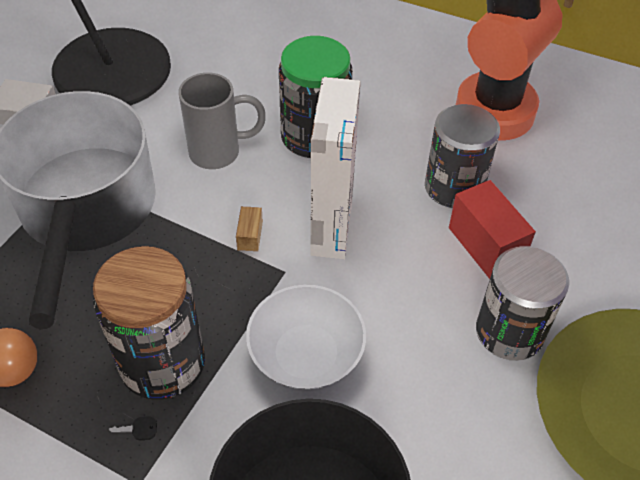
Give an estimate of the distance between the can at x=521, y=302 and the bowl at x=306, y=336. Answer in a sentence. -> Measured point to point, the can at x=521, y=302 and the bowl at x=306, y=336 are 231 mm apart.
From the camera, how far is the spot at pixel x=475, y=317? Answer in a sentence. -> The camera is separated from the spot at pixel x=475, y=317 by 876 mm.
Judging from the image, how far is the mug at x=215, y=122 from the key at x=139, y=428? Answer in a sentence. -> From the mug at x=215, y=122 to the key at x=139, y=428 it is 366 mm.
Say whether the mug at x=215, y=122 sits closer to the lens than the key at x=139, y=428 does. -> Nope.
